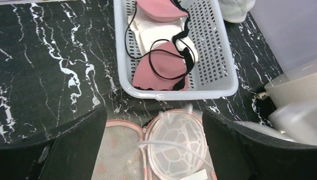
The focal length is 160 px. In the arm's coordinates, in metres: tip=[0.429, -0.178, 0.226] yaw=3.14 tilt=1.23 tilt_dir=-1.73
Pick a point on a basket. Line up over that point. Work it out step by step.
Basket: pixel (179, 94)
Where the gripper would land: (118, 129)
Gap right in the image ≈ 0.092 m
Gap up in the image ≈ 0.059 m
Image right, in the arm's axes = (cos(yaw), sin(yaw)) = (cos(3.14), sin(3.14)) = (-1.000, 0.002)
Image up, in the arm's axes = (-sin(yaw), cos(yaw)) = (-0.002, -1.000)
Move = gap right × image right + gap up × image up = 0.092 × (-1.000, 0.002) + 0.059 × (-0.002, -1.000) = (-0.092, -0.059) m
Goal = tip + move = (0.429, -0.178) + (-0.092, -0.059) = (0.337, -0.237) m
Length of the move = √((-0.092)² + (-0.059)²) = 0.109 m
Lined up before moving (within 0.02 m)? 0.109 ≥ 0.02, so no
